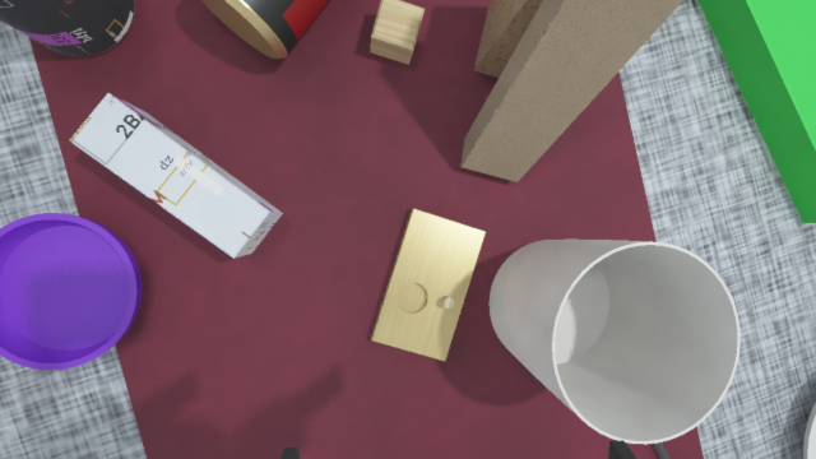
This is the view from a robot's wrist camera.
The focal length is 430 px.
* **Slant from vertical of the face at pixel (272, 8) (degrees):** 47 degrees
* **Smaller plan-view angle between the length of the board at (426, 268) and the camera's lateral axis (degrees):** 72 degrees
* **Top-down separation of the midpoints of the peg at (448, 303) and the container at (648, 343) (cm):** 8 centimeters
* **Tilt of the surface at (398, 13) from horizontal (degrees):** 0 degrees
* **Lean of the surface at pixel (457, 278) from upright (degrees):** 90 degrees
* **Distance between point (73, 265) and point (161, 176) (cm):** 10 centimeters
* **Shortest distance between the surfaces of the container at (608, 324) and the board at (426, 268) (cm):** 2 centimeters
